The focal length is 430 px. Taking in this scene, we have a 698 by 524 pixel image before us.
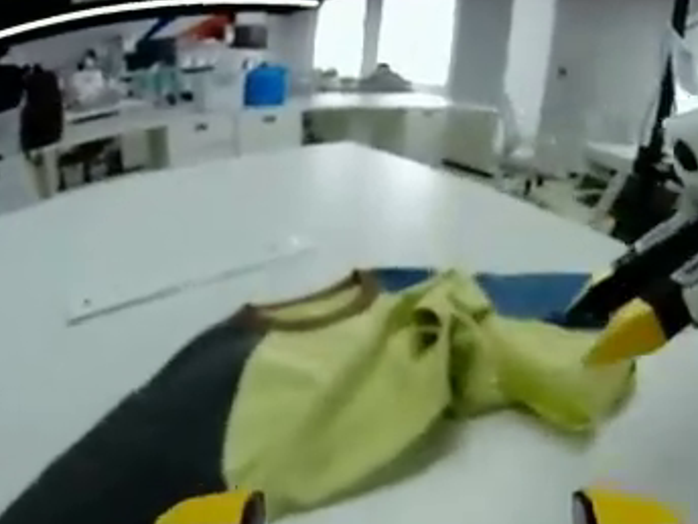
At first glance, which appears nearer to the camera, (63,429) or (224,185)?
(63,429)

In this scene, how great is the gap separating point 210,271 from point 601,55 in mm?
4816

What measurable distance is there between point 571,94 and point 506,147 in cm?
160.6

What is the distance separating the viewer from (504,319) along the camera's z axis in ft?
1.222

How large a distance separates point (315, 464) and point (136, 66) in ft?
20.304

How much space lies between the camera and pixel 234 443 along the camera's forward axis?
245mm

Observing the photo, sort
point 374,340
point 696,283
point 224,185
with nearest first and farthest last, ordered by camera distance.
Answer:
point 696,283
point 374,340
point 224,185

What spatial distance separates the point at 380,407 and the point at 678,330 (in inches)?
7.60

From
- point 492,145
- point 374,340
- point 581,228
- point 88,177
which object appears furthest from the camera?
point 88,177

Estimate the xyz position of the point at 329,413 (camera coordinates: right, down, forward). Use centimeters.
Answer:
(-1.3, 9.2, 25.4)

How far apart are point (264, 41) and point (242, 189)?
4.948m

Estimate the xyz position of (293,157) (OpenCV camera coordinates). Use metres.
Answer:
(-0.136, -0.248, 1.001)

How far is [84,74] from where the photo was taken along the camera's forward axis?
14.015 feet

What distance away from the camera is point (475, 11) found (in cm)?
381.7

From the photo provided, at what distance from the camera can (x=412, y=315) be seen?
1.047 feet

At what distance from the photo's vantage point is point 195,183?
0.806m

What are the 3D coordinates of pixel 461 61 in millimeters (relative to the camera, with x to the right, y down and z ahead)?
(1108, -2159, 4142)

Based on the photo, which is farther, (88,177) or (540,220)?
(88,177)

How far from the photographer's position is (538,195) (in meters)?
2.757

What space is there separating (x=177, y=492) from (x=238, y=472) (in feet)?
0.130

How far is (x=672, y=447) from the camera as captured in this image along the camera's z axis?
222 mm

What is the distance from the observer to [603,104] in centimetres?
379.9

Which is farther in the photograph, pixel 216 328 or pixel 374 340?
pixel 216 328
